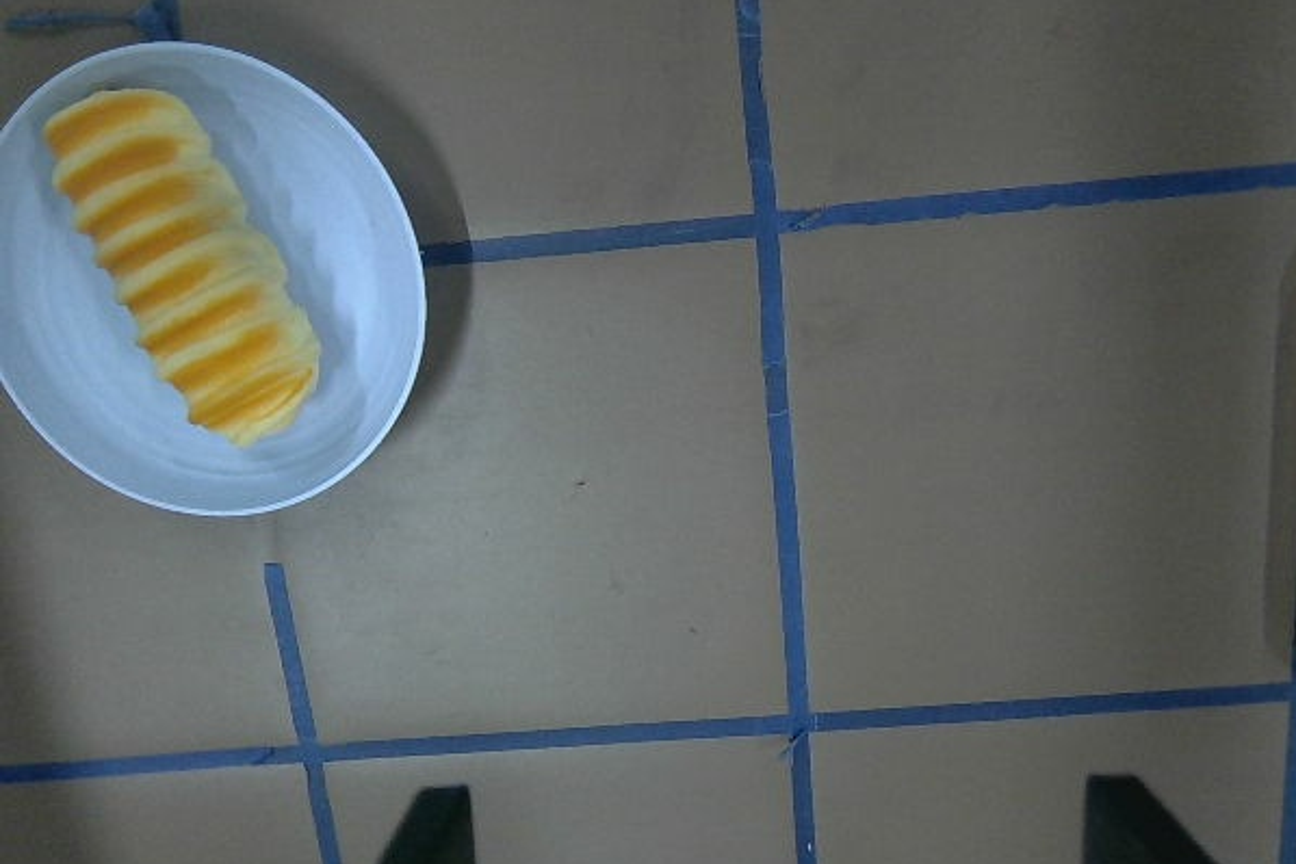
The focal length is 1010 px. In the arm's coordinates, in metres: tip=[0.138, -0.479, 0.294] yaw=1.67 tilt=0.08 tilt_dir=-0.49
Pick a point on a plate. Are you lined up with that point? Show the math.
Plate: pixel (319, 193)
Going straight down, the gripper lands at: (755, 449)
Error right in the image ≈ -0.188 m
Error up in the image ≈ 0.118 m
Image right, in the arm's axes = (cos(yaw), sin(yaw)) = (cos(1.67), sin(1.67)) = (-0.099, 0.995)
Image up, in the arm's axes = (-sin(yaw), cos(yaw)) = (-0.995, -0.099)
Move = error right × image right + error up × image up = -0.188 × (-0.099, 0.995) + 0.118 × (-0.995, -0.099) = (-0.099, -0.199) m
Target = tip + move = (0.138, -0.479) + (-0.099, -0.199) = (0.039, -0.678) m
Distance to move = √((-0.099)² + (-0.199)²) = 0.222 m
Lined up (within 0.02 m)? 0.222 ≥ 0.02, so no
